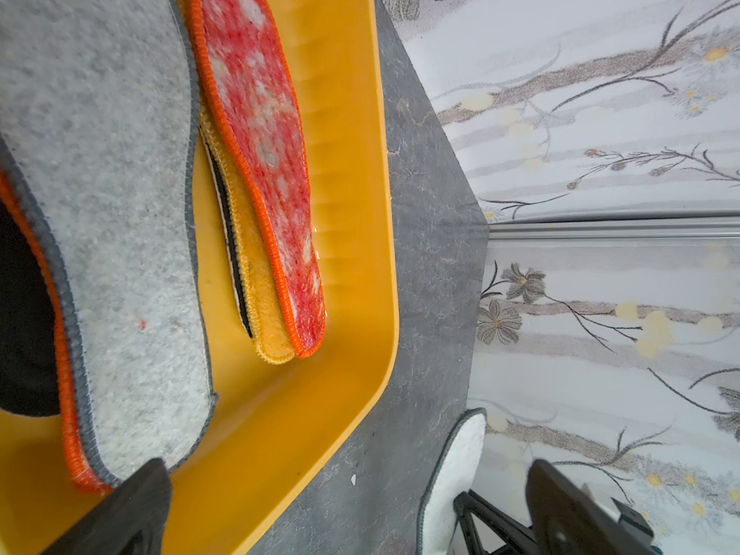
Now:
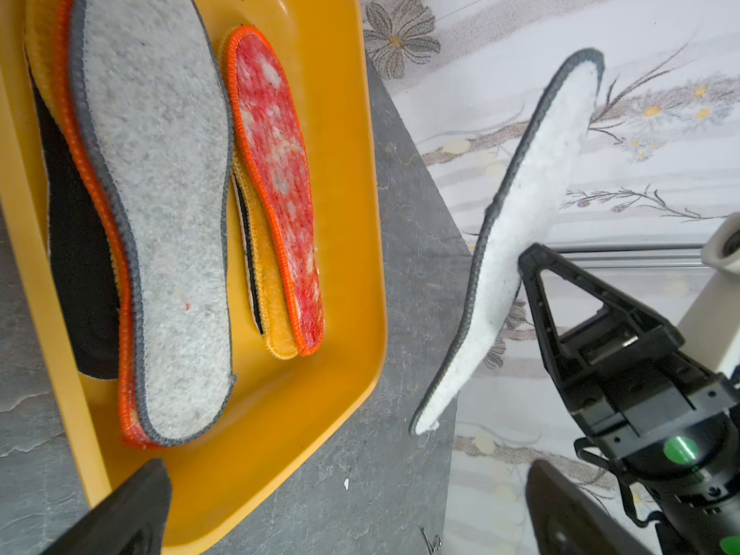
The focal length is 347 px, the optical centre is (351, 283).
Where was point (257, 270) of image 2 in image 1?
[242, 262]
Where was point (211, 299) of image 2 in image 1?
[177, 310]
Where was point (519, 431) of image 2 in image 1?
[533, 409]
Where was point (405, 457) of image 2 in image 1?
[416, 442]
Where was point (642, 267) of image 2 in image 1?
[678, 237]
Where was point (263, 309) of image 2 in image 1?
[251, 309]
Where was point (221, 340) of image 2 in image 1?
[195, 358]
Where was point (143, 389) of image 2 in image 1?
[91, 431]
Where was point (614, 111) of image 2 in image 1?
[669, 56]
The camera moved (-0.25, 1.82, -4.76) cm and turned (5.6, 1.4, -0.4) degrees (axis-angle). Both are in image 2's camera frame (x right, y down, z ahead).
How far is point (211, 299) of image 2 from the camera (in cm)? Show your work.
Same point in image 1: (177, 310)
Lens distortion: small
Corrected for the turn = (177, 310) rotated by (-5.6, -1.4, 0.4) degrees = (164, 344)
Parallax in x = 164 - 211 = -47 px
Pixels from centre = 164 - 351 = -187 px
Depth = (focal length · move right - pixels from centre · move ahead) / parallax = (347 · (-0.25) - (-187) · (-4.76)) / (-47) = (-86.75 - 890.12) / (-47) = -976.87 / (-47) = 20.8 cm
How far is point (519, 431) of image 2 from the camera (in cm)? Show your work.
Same point in image 1: (533, 409)
Lens distortion: small, but non-square pixels can throw off triangulation
Depth by eye ≈ 78.8 cm
